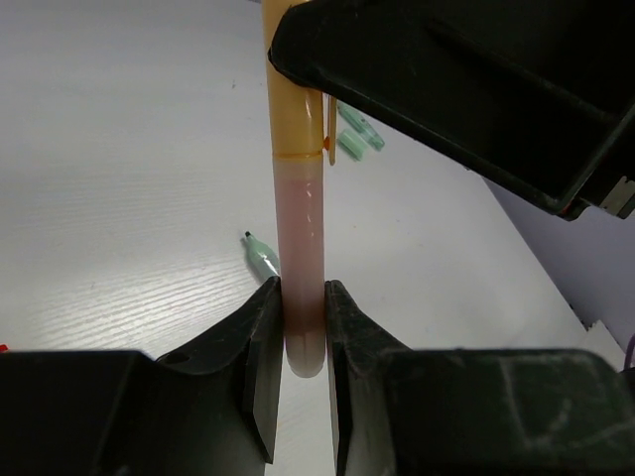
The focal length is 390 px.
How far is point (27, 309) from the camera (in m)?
0.247
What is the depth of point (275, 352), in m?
0.078
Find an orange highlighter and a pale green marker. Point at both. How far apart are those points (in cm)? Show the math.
Orange highlighter: pixel (296, 111), depth ≈ 9.8 cm
Pale green marker: pixel (263, 260), depth ≈ 35.8 cm
Offset in the image plane ≈ 6.7 cm
Depth offset = 35.8 - 9.8 = 26.0 cm
Straight-line distance = sqrt(offset in the image plane^2 + depth offset^2) = sqrt(6.7^2 + 26.0^2) = 26.8 cm
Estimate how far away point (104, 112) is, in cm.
35.2
